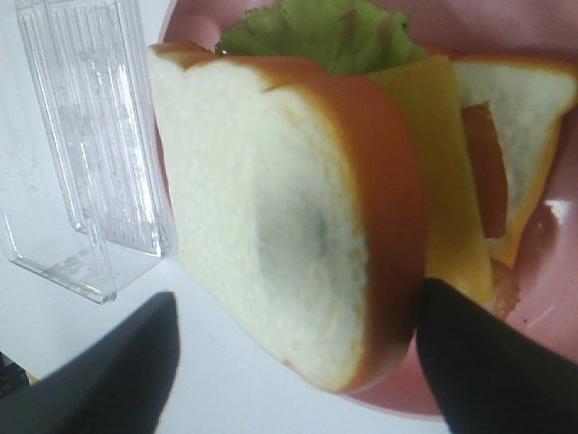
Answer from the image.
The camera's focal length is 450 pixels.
Of the two, the point at [519, 276] and the point at [470, 165], the farther is the point at [519, 276].
Comparing the point at [518, 382] and the point at [379, 332], the smaller distance from the camera belongs to the point at [518, 382].
In this image, the depth of the point at [386, 165] is roughly 3.7in.
The photo places the point at [113, 46] at a depth of 10.7in.
From the viewpoint of this photo, the point at [346, 144] is 3.6in away.
